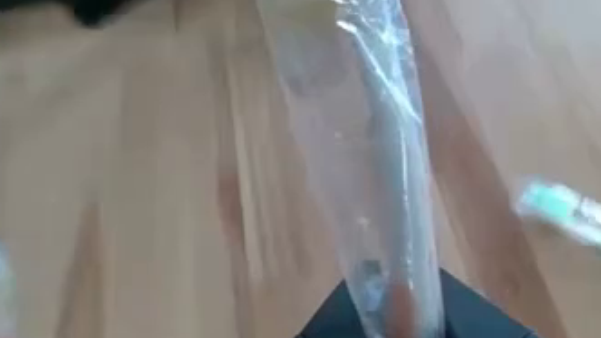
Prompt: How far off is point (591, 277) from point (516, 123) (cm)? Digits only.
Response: 12.4

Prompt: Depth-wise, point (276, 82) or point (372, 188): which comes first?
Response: point (372, 188)

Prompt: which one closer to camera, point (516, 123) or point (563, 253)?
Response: point (563, 253)

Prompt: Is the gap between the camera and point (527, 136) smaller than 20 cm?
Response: No

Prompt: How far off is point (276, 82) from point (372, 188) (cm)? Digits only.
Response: 40.0

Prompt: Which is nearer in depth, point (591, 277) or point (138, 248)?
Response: point (591, 277)

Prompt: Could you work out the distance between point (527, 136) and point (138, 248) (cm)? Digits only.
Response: 27.9

